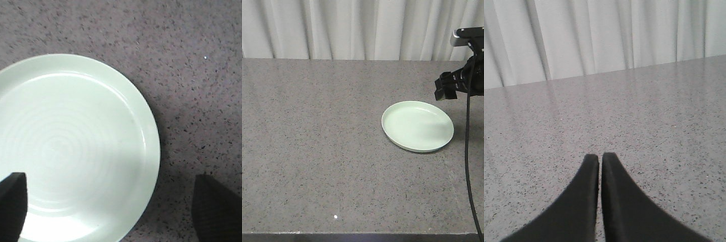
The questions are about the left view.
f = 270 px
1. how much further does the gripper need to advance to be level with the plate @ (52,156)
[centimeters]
Roughly 13.3 cm.
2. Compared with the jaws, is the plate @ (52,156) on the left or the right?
Left.
